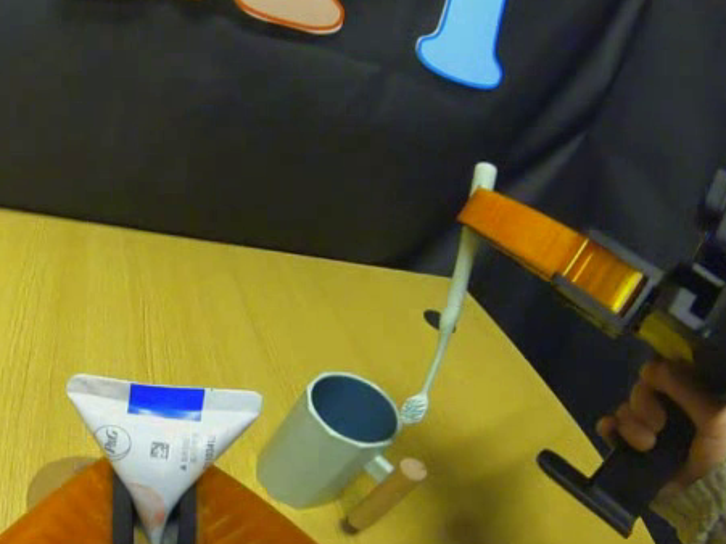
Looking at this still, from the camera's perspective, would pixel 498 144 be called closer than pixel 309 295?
No

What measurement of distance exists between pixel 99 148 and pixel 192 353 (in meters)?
0.30

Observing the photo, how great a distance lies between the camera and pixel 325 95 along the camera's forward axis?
1.994 feet

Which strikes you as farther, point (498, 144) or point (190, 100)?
point (498, 144)

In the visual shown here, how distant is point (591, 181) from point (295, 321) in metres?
0.63

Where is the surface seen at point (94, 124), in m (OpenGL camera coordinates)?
(-0.293, 0.194, -0.502)

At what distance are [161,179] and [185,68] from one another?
0.16m

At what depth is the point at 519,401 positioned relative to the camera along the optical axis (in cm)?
64.4

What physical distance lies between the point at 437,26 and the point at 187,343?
54.3cm

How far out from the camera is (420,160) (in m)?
0.73

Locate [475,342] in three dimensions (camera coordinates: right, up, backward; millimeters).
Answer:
(169, -112, -738)

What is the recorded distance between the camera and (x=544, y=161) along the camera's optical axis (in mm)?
846

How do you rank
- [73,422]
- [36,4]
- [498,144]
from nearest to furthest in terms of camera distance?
[73,422]
[36,4]
[498,144]

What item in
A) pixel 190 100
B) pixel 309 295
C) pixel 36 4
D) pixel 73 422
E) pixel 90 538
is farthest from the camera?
pixel 309 295

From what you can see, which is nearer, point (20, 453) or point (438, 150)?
point (20, 453)

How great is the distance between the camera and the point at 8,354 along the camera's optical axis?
1.124ft

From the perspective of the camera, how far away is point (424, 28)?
0.61 m

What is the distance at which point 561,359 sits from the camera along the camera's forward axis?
0.92m

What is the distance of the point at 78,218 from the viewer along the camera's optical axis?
0.56m

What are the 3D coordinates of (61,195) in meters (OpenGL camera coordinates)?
(-0.356, 0.107, -0.535)

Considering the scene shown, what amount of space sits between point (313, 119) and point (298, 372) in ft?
1.14

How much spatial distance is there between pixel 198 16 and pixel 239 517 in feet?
1.81

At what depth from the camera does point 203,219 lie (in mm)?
645
